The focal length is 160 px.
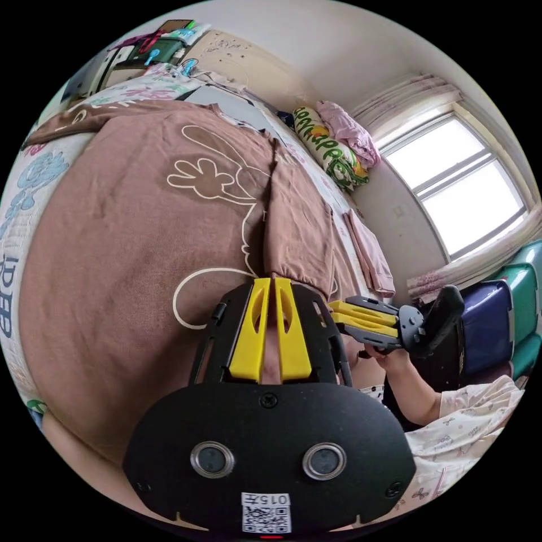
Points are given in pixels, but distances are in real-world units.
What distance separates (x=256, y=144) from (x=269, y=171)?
12.5 centimetres

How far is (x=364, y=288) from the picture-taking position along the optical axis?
44.8cm

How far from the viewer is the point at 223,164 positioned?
20.9 centimetres

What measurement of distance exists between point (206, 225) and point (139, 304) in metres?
0.10

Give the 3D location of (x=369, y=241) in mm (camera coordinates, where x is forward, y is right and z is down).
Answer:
(593, 416, -149)

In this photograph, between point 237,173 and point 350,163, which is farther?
point 350,163

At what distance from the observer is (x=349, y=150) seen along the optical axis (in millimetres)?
853

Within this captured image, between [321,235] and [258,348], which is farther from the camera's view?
[321,235]

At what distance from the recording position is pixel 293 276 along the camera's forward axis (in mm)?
193

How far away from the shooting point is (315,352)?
6.7 cm

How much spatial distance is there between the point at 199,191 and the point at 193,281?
0.372ft

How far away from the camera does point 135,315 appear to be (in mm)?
85

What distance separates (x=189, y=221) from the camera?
141mm

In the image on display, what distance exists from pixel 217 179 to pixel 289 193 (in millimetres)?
157

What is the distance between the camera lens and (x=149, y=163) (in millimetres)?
125

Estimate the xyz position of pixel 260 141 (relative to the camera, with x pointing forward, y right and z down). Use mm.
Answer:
(340, -31, -366)

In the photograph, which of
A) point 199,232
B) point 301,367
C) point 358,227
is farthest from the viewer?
point 358,227

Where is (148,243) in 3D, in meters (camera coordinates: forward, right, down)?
(0.108, -0.104, -0.028)

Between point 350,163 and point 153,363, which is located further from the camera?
point 350,163

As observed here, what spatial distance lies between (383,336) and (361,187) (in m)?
1.50

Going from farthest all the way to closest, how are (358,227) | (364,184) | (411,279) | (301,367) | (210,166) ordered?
(364,184), (411,279), (358,227), (210,166), (301,367)

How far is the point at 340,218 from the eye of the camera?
571 millimetres

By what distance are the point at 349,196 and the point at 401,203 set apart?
448 mm
